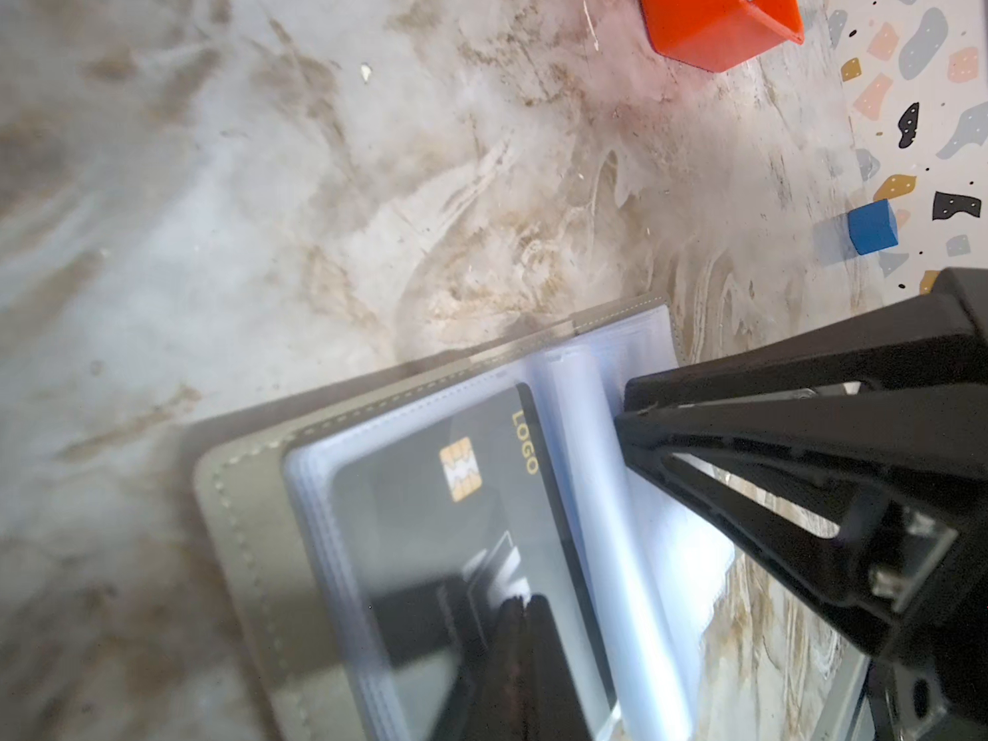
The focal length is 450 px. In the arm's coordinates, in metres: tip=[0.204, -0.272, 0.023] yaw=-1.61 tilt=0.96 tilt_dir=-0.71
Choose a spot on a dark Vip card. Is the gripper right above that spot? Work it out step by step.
Dark Vip card: at (445, 507)
Where the gripper would land: (476, 616)
Gap right in the picture ≈ -0.017 m
Gap up in the picture ≈ 0.024 m
Picture right, in the arm's axes = (cos(yaw), sin(yaw)) = (cos(-1.61), sin(-1.61)) = (-0.039, -0.999)
Picture up, in the arm's axes = (-sin(yaw), cos(yaw)) = (0.999, -0.039)
Move = gap right × picture right + gap up × picture up = -0.017 × (-0.039, -0.999) + 0.024 × (0.999, -0.039) = (0.025, 0.016) m
New position = tip + move = (0.204, -0.272) + (0.025, 0.016) = (0.229, -0.256) m
Length of the move = √(0.025² + 0.016²) = 0.030 m
Lined up (within 0.02 m)? 0.030 ≥ 0.02, so no
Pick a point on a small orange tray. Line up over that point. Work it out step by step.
Small orange tray: at (706, 28)
Where the gripper would land: (476, 616)
Gap right in the picture ≈ 0.093 m
Gap up in the picture ≈ 0.204 m
Picture right, in the arm's axes = (cos(yaw), sin(yaw)) = (cos(-1.61), sin(-1.61)) = (-0.039, -0.999)
Picture up, in the arm's axes = (-sin(yaw), cos(yaw)) = (0.999, -0.039)
Move = gap right × picture right + gap up × picture up = 0.093 × (-0.039, -0.999) + 0.204 × (0.999, -0.039) = (0.200, -0.101) m
New position = tip + move = (0.204, -0.272) + (0.200, -0.101) = (0.404, -0.373) m
Length of the move = √(0.200² + (-0.101)²) = 0.224 m
Lined up already (within 0.02 m)? 0.224 ≥ 0.02, so no
